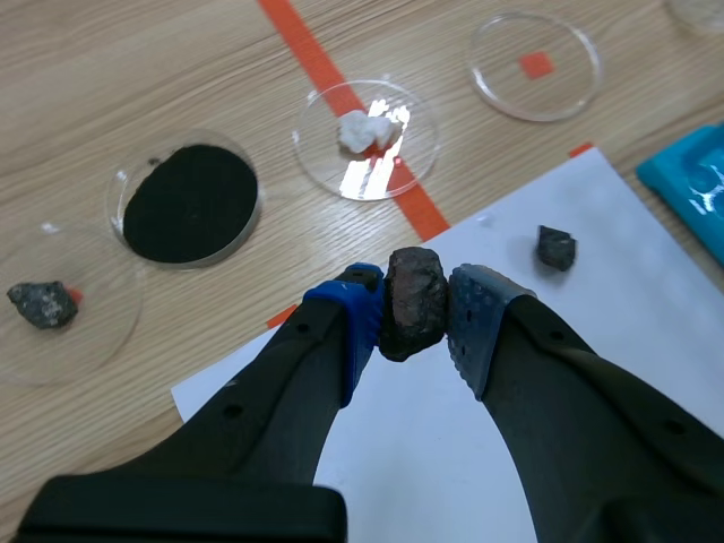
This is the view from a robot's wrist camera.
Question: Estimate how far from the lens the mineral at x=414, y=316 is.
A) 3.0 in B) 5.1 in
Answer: B

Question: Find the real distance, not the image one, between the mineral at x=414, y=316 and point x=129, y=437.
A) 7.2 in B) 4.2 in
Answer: A

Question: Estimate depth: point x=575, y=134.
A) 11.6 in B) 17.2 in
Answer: A

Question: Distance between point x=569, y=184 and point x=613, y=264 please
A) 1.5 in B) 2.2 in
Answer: B

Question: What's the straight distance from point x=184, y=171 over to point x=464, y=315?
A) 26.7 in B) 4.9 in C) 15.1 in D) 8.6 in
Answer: D

